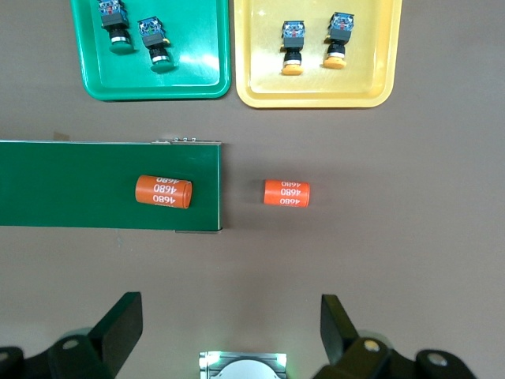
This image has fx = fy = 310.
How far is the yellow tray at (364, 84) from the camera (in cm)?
51.7
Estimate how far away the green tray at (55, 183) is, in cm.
54.6
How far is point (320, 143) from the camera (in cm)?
56.6
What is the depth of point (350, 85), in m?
0.54
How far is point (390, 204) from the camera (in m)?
0.59
